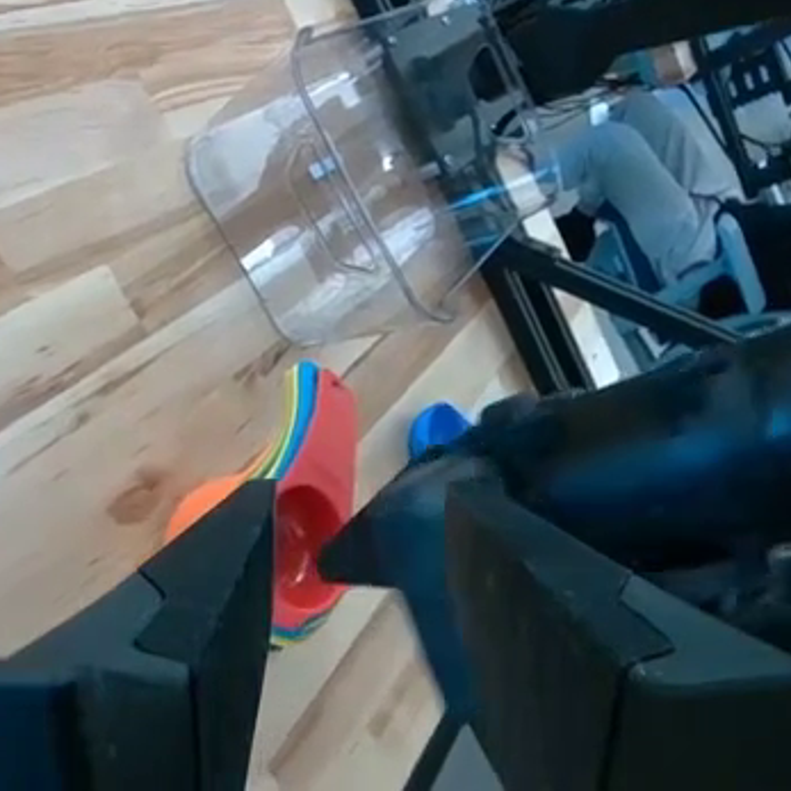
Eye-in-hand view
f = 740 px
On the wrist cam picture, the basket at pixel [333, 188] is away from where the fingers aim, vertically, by 0.9 inches up.
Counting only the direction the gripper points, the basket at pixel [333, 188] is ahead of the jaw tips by 11.4 inches.
